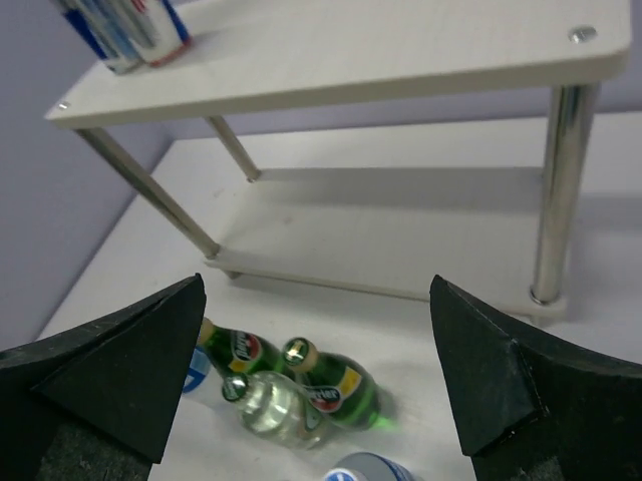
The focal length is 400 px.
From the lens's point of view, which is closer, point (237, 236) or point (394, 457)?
point (394, 457)

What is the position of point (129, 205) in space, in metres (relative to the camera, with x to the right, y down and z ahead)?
(-0.456, -0.075, 0.897)

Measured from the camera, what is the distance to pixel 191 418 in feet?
1.76

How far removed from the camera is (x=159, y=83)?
13.85 inches

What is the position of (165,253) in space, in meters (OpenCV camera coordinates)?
(-0.317, 0.028, 0.758)

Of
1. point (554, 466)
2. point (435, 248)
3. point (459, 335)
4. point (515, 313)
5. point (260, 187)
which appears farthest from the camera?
point (260, 187)

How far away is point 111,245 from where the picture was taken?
0.84m

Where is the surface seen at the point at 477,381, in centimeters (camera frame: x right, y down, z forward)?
(3.8, 3.6, 9.9)

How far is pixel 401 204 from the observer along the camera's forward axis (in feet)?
1.77

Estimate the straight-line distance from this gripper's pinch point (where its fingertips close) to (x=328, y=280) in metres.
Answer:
0.36

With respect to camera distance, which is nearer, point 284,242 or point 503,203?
point 503,203

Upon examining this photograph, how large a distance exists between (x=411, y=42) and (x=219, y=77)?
158 millimetres

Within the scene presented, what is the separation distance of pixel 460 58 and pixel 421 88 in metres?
0.03

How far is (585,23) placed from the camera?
7.78 inches

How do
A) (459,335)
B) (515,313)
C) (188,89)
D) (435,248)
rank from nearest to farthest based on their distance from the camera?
(459,335) → (188,89) → (515,313) → (435,248)

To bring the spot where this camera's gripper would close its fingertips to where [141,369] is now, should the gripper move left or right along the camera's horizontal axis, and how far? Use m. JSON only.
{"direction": "left", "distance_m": 0.044}

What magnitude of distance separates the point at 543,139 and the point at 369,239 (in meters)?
0.32

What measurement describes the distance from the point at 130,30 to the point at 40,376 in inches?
14.76

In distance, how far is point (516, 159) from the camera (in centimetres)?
59.2

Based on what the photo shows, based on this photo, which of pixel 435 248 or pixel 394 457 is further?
pixel 435 248

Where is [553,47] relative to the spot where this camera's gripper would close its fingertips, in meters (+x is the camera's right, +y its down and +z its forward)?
(0.118, -0.115, 0.048)

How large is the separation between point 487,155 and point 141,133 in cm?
77.5

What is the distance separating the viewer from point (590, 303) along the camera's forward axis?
0.45 metres

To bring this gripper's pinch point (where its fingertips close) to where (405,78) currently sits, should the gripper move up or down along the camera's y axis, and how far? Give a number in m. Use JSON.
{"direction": "up", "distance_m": 0.112}

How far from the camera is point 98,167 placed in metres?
0.85

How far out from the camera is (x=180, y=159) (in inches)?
36.88

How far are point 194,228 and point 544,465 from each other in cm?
54.9
